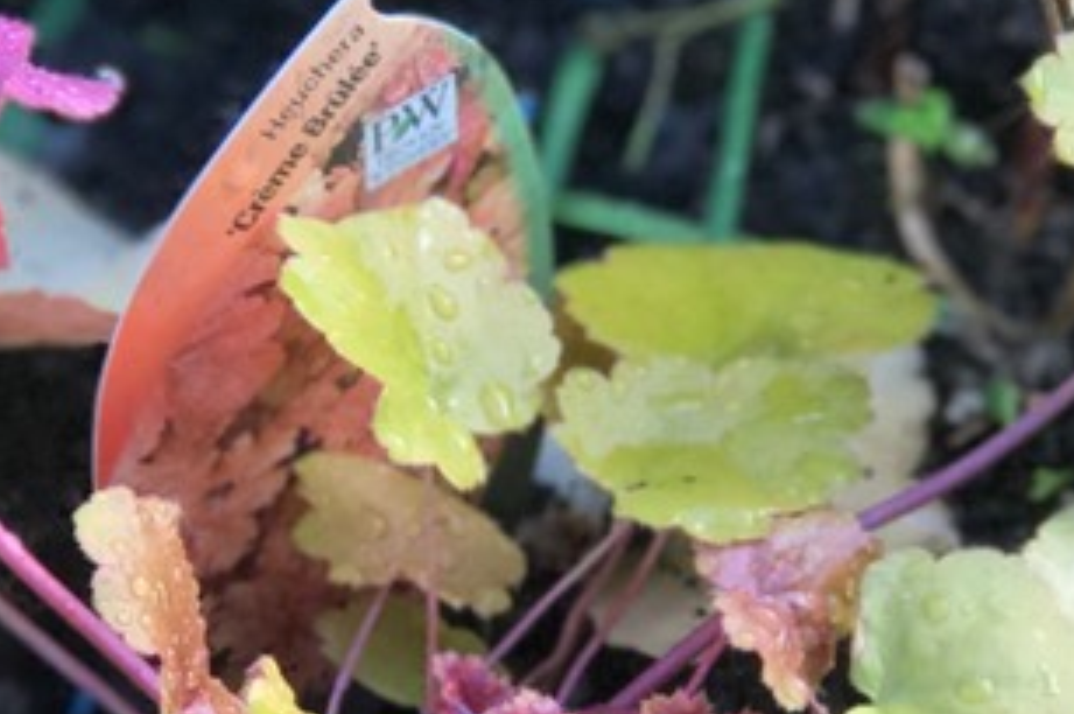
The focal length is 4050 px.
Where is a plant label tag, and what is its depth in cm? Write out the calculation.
Position in the image: (225, 260)
Edges: (162, 491), (442, 22)
Span in pixels = sqrt((442 - 162)^2 + (491 - 22)^2) = 546 px
Actual span ≈ 7.4 cm
Depth = focal length * actual span / span in pixels = 4050 * 7.4 / 546 = 54.9 cm
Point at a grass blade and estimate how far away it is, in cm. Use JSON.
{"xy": [750, 61], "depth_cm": 69.6}
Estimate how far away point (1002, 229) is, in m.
0.662
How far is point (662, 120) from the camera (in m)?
0.703
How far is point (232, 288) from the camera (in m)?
0.542
